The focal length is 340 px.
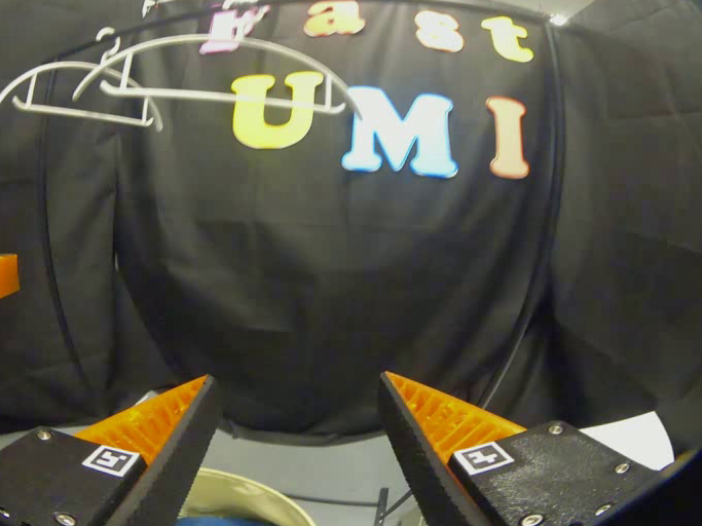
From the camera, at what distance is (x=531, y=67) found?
856mm

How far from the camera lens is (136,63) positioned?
843 mm

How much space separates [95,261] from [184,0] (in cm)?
126.6

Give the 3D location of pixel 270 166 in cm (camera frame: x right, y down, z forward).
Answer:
(-22.5, -31.2, 88.7)

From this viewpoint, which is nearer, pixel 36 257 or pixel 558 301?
pixel 36 257

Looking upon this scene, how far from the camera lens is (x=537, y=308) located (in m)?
0.965

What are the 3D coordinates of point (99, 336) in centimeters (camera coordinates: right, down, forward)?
(-80.8, 30.5, 83.2)

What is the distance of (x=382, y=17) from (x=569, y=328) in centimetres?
129.1

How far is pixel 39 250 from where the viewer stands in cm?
61.5

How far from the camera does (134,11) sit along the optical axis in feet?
2.510

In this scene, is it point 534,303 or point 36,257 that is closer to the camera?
point 36,257

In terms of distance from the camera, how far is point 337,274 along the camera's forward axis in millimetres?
911

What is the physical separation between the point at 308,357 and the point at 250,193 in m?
0.571

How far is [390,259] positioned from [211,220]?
21.00 inches

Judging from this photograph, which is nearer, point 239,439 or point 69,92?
point 69,92

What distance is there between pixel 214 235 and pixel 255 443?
825 millimetres

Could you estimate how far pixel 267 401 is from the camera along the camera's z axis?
95.8cm

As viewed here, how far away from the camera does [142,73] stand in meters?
0.868

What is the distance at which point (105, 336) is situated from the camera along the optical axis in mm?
859

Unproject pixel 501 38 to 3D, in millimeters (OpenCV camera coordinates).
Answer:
(607, -894, 851)

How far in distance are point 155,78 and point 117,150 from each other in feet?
1.199
